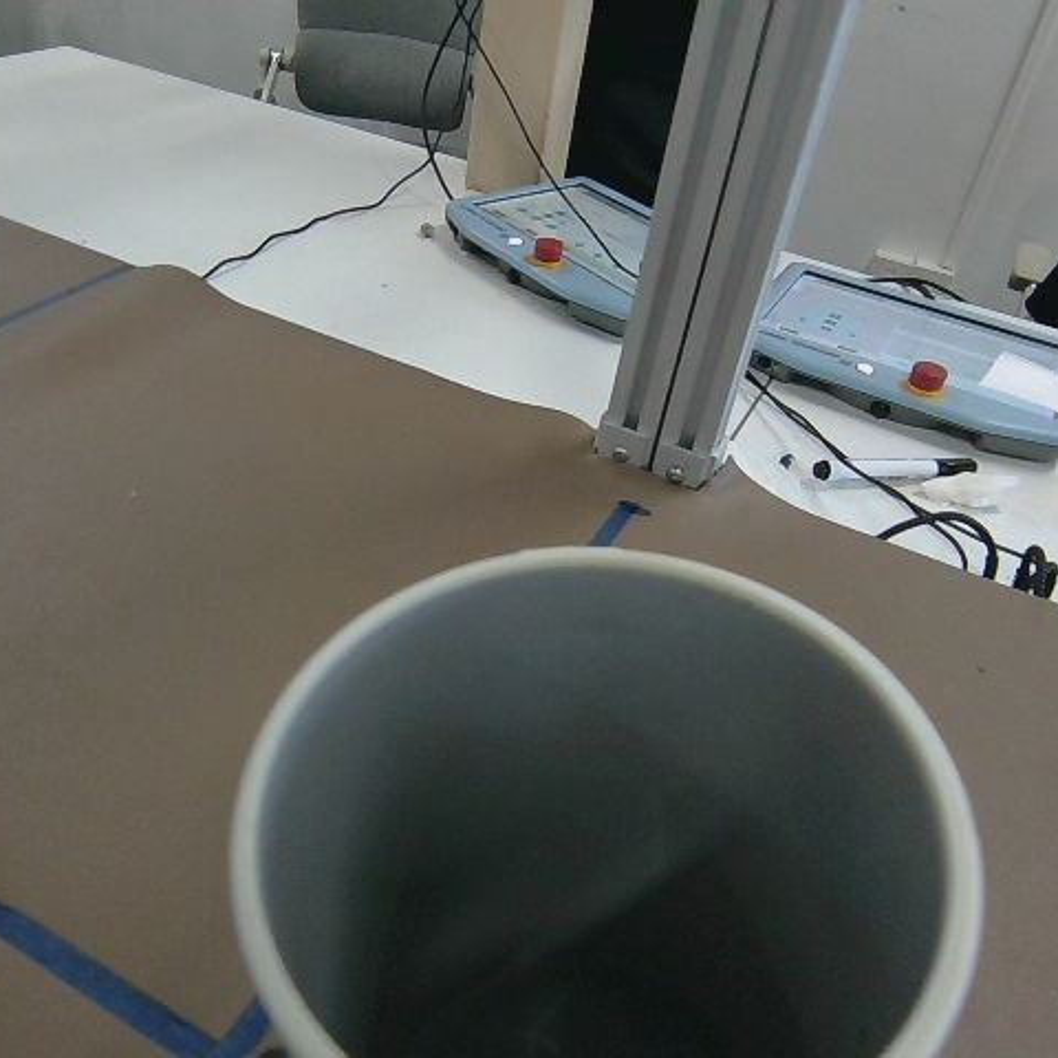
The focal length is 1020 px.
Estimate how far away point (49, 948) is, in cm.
31.9
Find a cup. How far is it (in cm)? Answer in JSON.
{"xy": [587, 803], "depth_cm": 14.5}
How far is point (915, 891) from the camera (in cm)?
10.4
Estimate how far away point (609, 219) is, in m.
1.098
